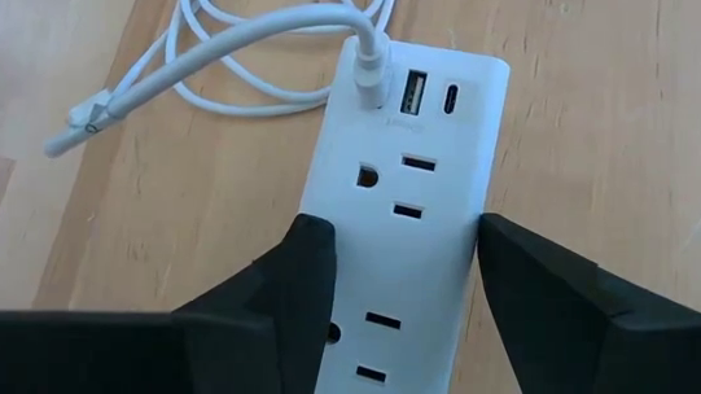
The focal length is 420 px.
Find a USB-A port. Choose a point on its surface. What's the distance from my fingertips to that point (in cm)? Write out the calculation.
Where the fingertips would meet: at (402, 238), depth ~ 11.0 cm
USB-A port: at (417, 77), depth ~ 10.2 cm
Ahead = object depth - fingertip depth = 10.2 - 11.0 = -0.8 cm
Right of the fingertips ~ 0.3 cm
Down from the fingertips ~ -4.0 cm
Straight-line distance = sqrt(ahead**2 + right**2 + down**2) = sqrt((-0.8)**2 + 0.3**2 + (-4.0)**2) = 4.1 cm
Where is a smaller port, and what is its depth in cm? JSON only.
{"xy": [452, 93], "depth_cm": 10.0}
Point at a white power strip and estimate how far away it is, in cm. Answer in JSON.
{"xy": [401, 167], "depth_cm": 9.9}
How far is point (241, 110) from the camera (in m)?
0.159
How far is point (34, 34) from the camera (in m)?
0.180
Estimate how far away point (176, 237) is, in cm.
15.4
